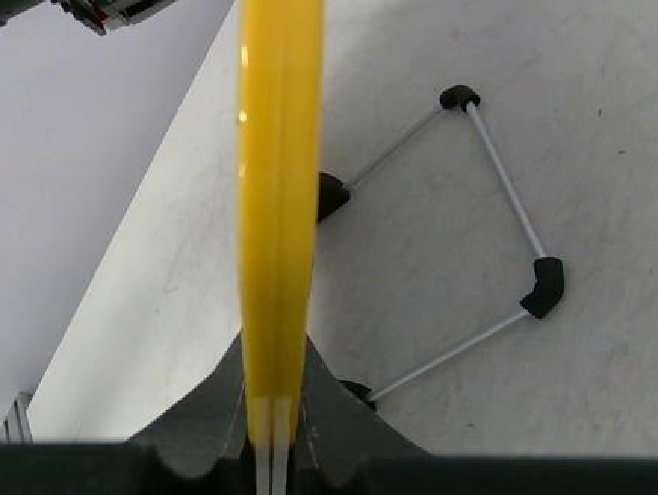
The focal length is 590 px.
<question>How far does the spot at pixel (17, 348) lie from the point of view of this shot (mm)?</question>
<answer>I'd say 760 mm.</answer>
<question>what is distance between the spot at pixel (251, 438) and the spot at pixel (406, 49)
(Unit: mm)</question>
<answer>About 368 mm apart.</answer>
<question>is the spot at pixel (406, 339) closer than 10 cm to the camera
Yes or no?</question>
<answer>no</answer>
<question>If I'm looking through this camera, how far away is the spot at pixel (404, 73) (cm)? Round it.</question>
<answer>Somewhere near 40 cm.</answer>
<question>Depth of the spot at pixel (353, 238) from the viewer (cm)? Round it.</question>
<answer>Estimated at 36 cm.</answer>
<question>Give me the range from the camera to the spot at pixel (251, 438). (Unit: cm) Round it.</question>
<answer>Roughly 8 cm from the viewpoint.</answer>
